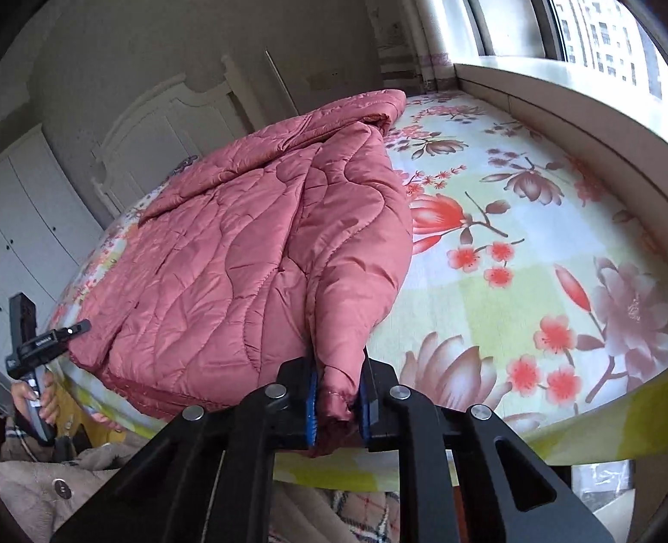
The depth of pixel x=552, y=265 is 11.0 cm.
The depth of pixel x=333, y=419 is 7.9 cm.
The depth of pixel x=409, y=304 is 13.3 cm.
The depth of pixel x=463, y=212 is 16.2 cm.
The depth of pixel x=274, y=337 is 12.6 cm.
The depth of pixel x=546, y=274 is 10.9 cm.
